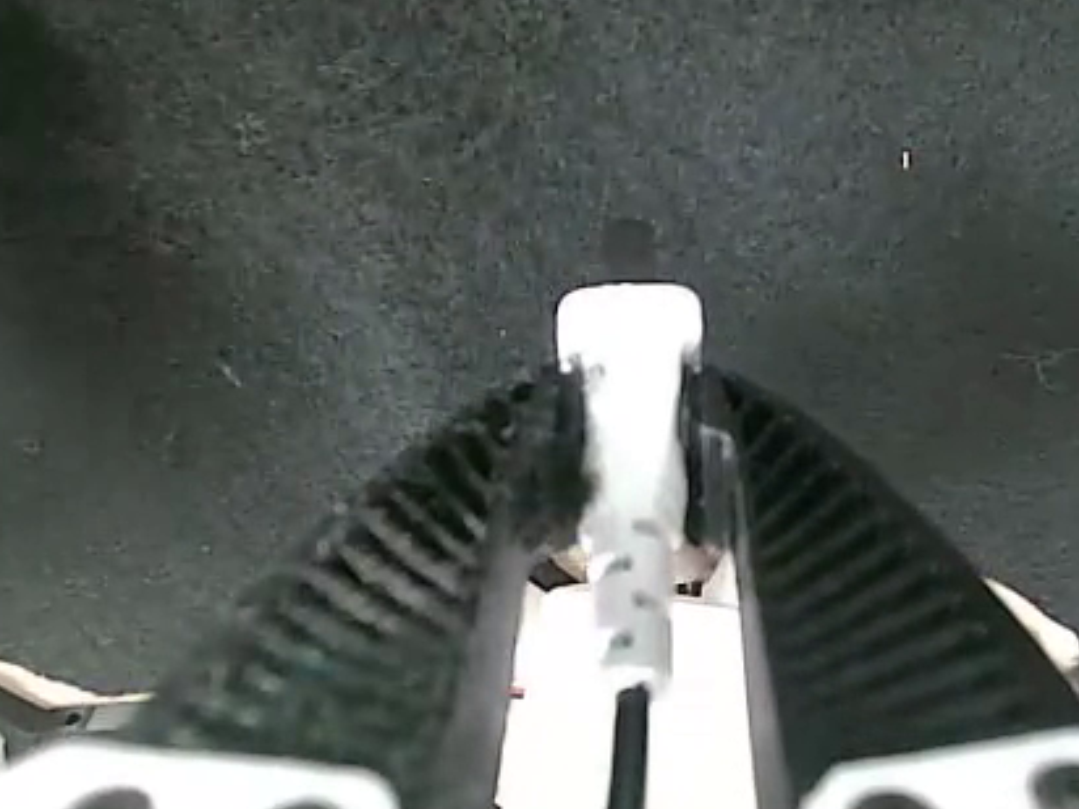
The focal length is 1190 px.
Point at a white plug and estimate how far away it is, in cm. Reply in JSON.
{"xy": [629, 339], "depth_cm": 13.3}
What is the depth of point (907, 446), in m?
0.21
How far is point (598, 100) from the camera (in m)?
0.17
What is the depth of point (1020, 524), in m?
0.22
